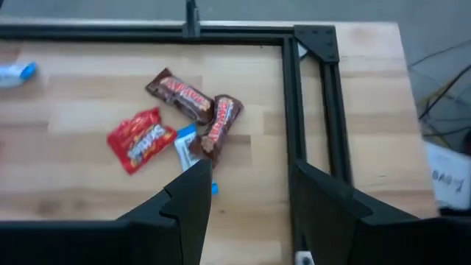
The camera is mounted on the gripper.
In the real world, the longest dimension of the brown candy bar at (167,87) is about 97 millimetres.
